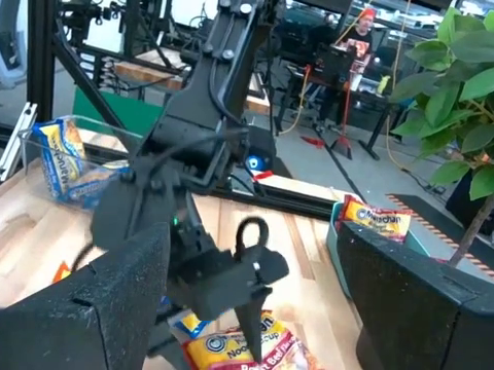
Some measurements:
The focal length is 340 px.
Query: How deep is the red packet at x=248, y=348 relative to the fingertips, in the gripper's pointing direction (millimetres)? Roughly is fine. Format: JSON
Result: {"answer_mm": 168}
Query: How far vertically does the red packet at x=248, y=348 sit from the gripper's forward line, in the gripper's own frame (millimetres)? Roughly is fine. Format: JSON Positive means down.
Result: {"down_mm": 227}
